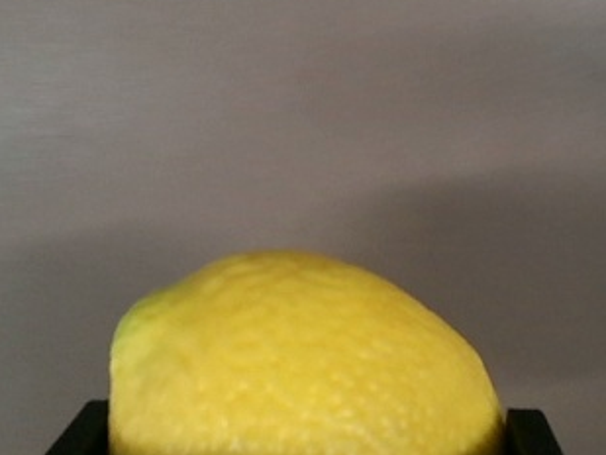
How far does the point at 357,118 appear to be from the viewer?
24.7cm

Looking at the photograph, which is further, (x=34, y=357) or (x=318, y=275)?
(x=34, y=357)

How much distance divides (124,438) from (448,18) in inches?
6.69

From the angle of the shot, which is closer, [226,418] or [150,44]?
[226,418]

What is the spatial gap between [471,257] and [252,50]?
10.0 centimetres

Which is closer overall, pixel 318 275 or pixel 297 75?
pixel 318 275

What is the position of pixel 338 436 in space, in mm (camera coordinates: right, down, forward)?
(6, 31, 117)

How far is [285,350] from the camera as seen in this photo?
0.121 m

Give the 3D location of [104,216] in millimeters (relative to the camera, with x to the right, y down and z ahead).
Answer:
(-64, -4, 255)

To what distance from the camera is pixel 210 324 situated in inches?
4.92

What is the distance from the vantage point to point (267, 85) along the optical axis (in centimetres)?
24.6

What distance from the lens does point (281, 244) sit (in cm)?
25.6

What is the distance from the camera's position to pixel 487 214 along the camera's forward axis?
0.253 m

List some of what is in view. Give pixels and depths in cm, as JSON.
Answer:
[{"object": "lemon", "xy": [308, 430], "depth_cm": 11.7}]

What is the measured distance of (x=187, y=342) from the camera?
0.408ft

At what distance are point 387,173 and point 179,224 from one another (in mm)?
71

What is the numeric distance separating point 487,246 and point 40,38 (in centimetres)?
16.1

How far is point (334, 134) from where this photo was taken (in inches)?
9.78
